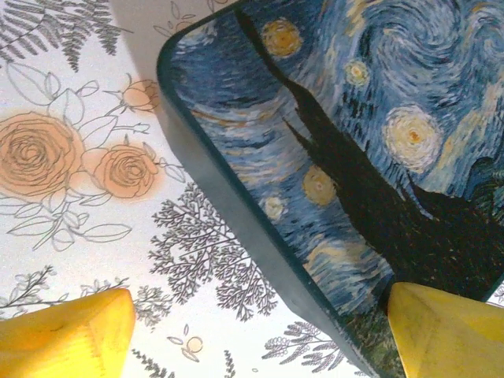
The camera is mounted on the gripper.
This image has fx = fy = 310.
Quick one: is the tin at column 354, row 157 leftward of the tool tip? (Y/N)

N.

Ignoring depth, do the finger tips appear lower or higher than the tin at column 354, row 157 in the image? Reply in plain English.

In the image, the finger tips appear lower than the tin at column 354, row 157.

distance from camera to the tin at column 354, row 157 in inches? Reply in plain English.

From the viewpoint of this photo, the tin at column 354, row 157 is 3.8 inches away.

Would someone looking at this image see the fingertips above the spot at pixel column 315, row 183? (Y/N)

N.

